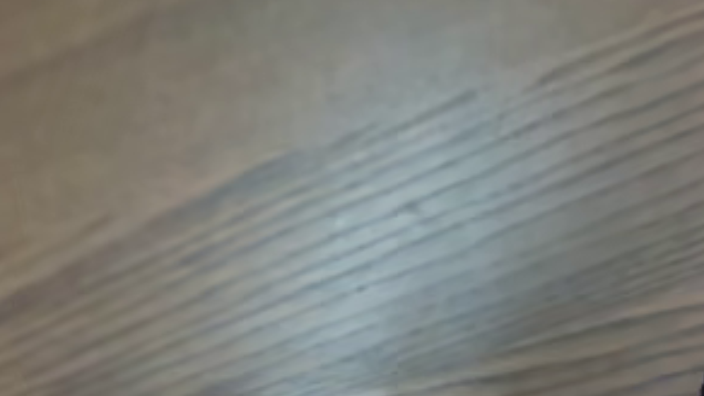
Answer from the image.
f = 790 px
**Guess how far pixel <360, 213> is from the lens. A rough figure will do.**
39 cm

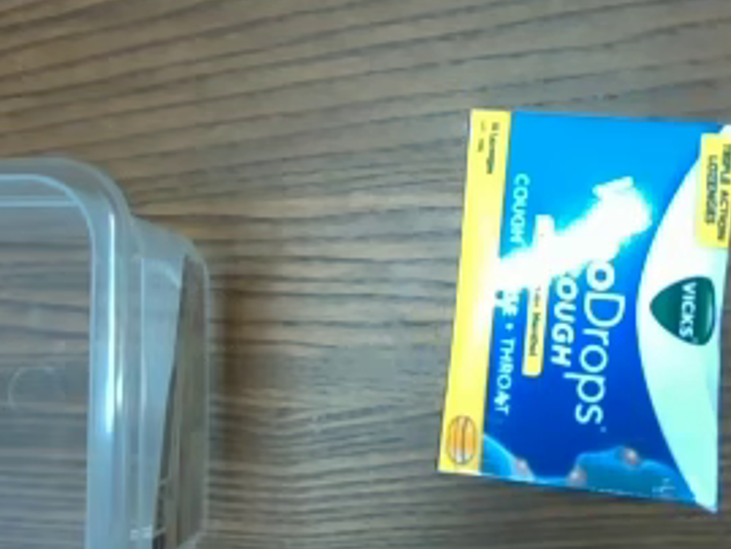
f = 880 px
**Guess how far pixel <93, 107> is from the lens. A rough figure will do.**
33 cm

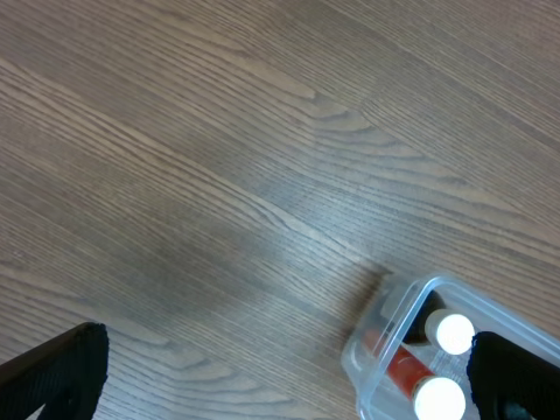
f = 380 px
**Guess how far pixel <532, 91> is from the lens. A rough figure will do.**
41 cm

